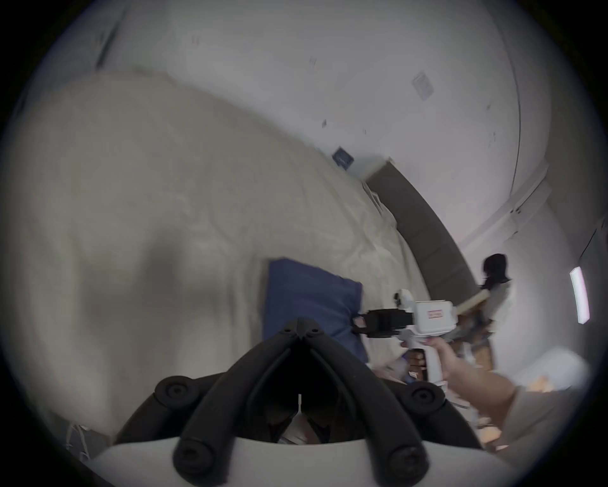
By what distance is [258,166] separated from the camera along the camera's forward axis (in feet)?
1.379

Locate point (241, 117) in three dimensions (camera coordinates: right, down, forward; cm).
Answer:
(-25.8, -51.8, 58.4)

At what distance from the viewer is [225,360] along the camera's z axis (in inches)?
6.09

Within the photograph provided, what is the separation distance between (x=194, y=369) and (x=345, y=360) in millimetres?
162

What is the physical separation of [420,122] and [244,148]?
146.1 cm

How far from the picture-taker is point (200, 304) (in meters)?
0.172

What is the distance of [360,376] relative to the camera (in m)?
0.051

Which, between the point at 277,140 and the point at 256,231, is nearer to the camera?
the point at 256,231

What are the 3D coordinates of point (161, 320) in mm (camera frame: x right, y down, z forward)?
(-143, 76, 133)

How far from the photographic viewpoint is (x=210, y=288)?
0.629 feet

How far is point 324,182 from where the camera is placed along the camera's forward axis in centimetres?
67.7

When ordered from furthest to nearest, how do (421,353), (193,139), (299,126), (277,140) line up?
(299,126) > (277,140) > (193,139) > (421,353)

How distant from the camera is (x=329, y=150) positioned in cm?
117.1

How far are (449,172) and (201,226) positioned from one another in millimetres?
2420

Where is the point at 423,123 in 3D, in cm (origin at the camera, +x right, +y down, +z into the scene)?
(98.4, -99.6, 104.7)

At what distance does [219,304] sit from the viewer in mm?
188

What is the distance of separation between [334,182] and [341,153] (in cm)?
60.4

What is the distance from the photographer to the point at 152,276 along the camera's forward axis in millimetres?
147

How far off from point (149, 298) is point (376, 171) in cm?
151.2

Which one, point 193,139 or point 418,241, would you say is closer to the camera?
point 193,139

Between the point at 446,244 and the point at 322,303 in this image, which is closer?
the point at 322,303

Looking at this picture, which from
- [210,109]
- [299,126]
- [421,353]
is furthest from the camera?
[299,126]

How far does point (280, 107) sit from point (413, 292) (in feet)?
3.992
